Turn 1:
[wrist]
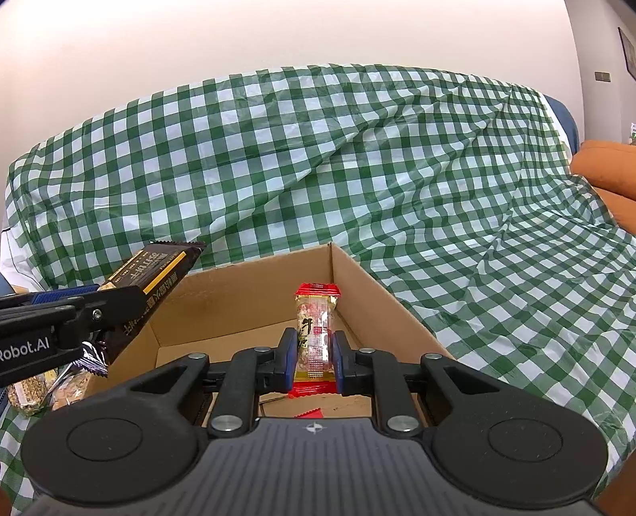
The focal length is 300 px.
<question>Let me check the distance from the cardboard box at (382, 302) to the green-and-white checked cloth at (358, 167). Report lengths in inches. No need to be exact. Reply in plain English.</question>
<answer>The distance is about 17in.</answer>
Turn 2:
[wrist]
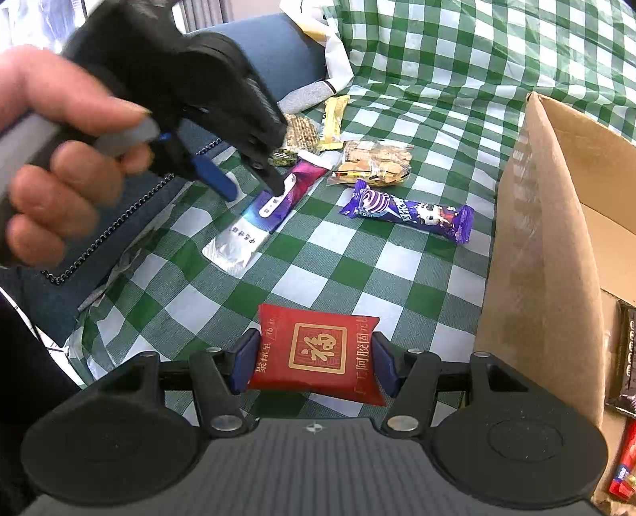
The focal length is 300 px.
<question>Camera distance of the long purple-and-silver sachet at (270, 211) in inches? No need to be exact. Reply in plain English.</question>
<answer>The depth is 11in.</answer>
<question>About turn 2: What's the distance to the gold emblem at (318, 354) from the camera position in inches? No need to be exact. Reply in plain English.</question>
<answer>About 5in from the camera.</answer>
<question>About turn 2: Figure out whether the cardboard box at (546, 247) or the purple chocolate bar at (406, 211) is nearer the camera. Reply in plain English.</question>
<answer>The cardboard box is nearer.</answer>
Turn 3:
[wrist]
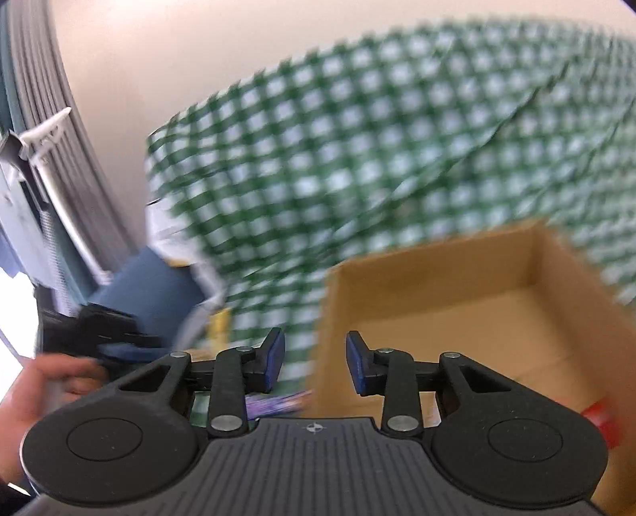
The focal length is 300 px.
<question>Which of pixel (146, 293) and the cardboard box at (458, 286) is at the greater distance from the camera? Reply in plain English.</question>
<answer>pixel (146, 293)</answer>
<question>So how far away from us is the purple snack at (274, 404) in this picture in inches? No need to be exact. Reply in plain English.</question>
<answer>It's 13in away.</answer>
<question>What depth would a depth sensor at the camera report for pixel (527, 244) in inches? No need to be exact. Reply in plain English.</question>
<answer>Maybe 13in.</answer>
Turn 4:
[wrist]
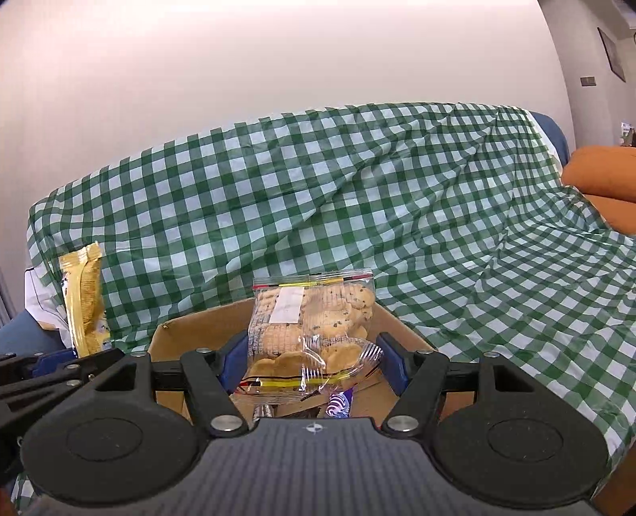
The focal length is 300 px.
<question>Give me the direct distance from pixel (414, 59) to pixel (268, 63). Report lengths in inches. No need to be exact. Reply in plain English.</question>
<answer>I get 21in.</answer>
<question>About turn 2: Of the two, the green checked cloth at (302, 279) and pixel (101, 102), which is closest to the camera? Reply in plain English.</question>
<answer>It's pixel (101, 102).</answer>
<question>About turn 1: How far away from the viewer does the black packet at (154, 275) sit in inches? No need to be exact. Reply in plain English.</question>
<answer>Roughly 6in from the viewpoint.</answer>
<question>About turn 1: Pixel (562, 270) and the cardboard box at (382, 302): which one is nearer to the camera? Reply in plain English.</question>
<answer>The cardboard box at (382, 302) is closer.</answer>
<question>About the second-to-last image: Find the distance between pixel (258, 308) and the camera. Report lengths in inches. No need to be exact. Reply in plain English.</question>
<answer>About 22in.</answer>
